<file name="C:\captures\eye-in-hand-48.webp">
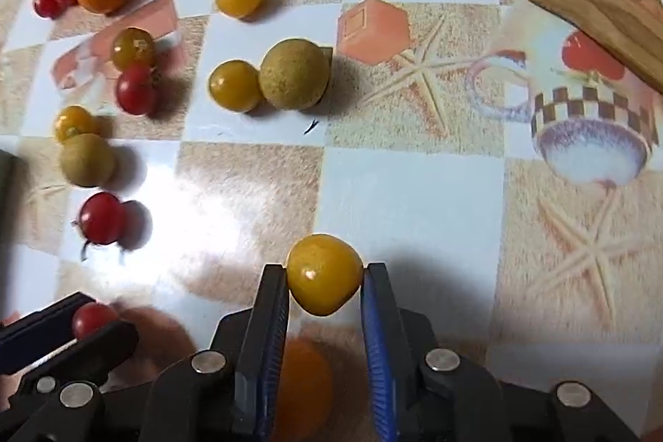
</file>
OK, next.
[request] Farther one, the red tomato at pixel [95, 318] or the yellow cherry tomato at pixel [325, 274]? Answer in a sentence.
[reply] Of the red tomato at pixel [95, 318] and the yellow cherry tomato at pixel [325, 274], the one sitting further away is the red tomato.
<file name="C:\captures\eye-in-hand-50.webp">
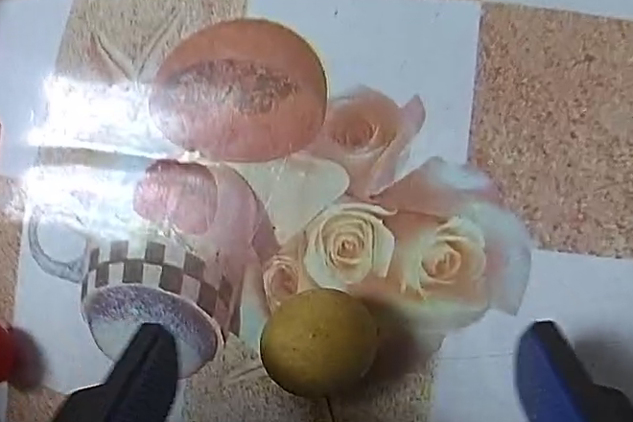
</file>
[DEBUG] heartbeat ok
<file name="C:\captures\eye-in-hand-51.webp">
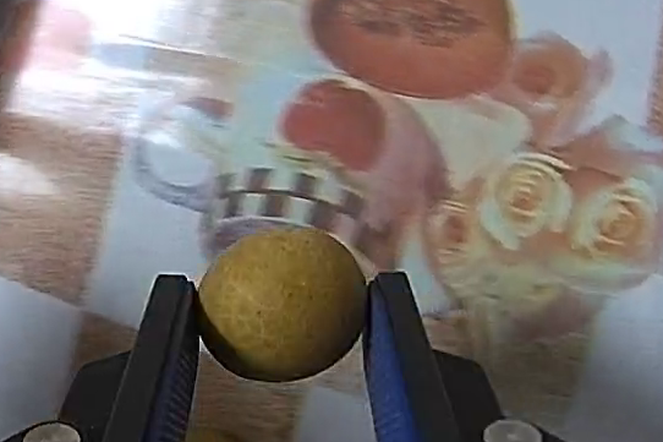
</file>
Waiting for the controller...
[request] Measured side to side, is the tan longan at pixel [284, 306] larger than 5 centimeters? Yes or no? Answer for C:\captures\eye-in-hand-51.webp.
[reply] no
